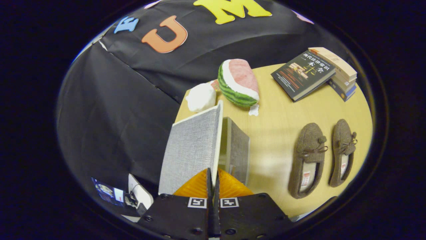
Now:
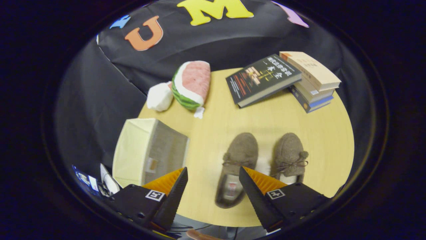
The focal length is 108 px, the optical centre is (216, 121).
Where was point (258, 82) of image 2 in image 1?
[306, 77]
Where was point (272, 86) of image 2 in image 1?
[319, 79]
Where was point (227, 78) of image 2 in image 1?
[272, 74]
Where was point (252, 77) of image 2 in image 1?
[299, 72]
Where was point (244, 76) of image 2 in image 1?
[290, 71]
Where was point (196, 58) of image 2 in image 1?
[230, 56]
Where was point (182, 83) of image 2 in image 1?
[234, 80]
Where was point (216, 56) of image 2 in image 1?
[248, 54]
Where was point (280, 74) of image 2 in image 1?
[321, 69]
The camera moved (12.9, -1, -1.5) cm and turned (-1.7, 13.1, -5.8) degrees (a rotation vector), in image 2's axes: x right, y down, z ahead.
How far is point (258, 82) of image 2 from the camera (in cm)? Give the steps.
Match in image 1: (306, 77)
Lens distortion: too large to triangulate
Depth ≈ 31.8 cm
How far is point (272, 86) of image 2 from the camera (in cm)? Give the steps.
Match in image 1: (319, 79)
Lens distortion: too large to triangulate
Depth ≈ 28.2 cm
